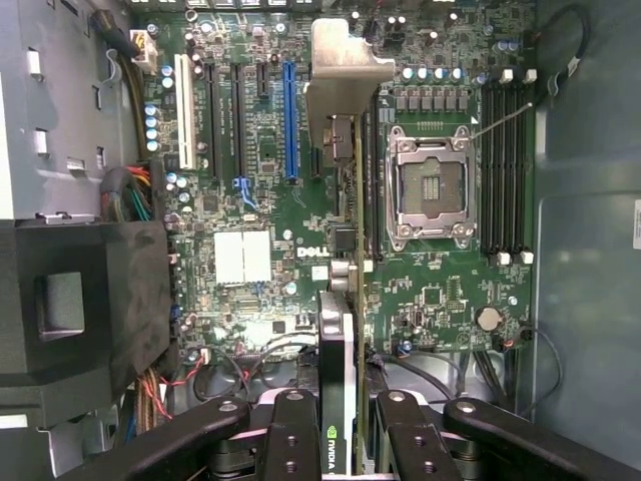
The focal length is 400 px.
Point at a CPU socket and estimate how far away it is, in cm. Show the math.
Location: (431, 170)
Endpoints: (430, 137), (430, 237)
Apparent span = 237 − 137 = 100 px
Real span ≈ 8.3 cm
Distance from the camera = focal length × real span ÷ apparent span = 400 × 8.3 ÷ 100 = 33.2 cm
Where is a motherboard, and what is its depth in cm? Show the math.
Location: (261, 220)
Endpoints: (165, 178), (531, 176)
Apparent span = √((531 − 165)² + (178 − 176)²) = 366 px
Real span ≈ 30.3 cm
Distance from the camera = focal length × real span ÷ apparent span = 400 × 30.3 ÷ 366 = 33.1 cm
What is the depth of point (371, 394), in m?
0.114
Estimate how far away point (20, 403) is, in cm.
18.8
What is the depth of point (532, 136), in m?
0.333
